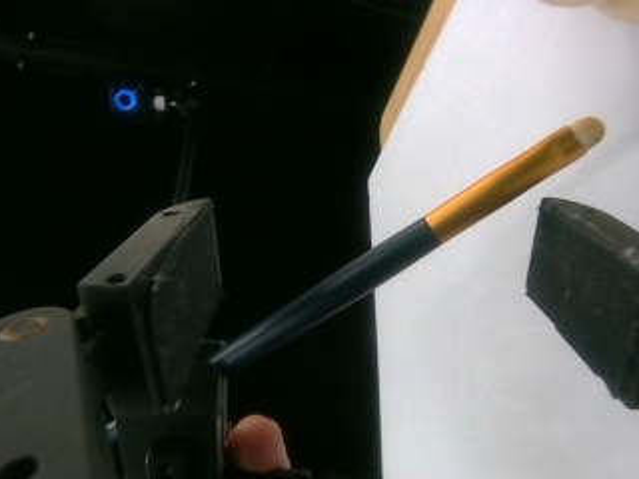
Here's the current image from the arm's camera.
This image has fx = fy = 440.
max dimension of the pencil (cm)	9.9
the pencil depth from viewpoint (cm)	9.0
